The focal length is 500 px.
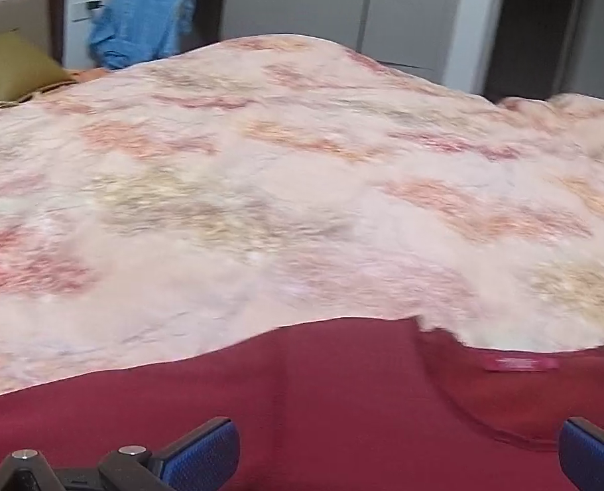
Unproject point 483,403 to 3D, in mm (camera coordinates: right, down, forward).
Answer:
(121, 106, 308)

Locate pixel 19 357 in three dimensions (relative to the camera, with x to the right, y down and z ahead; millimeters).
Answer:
(-207, 71, 310)

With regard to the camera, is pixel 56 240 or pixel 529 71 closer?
pixel 56 240

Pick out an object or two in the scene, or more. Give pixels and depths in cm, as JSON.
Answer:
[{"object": "pink floral quilt", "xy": [273, 203], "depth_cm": 56.7}, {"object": "dark red T-shirt", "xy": [367, 415], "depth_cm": 28.5}]

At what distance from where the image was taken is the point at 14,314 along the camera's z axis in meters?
0.350

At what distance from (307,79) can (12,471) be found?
1.290 m

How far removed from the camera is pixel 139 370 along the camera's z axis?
1.020 feet

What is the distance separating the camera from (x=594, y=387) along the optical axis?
31.0cm

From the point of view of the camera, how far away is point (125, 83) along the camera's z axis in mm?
1119

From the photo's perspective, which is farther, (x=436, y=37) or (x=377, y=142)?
(x=436, y=37)

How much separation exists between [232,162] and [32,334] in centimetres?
40.2

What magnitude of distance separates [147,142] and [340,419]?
594mm

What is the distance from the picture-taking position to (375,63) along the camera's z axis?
4.906 feet

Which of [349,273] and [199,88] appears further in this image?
[199,88]

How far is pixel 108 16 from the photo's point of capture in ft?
7.462

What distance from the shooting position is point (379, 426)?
0.280m

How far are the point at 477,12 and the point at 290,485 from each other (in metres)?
2.714

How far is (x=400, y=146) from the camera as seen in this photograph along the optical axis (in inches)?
32.95
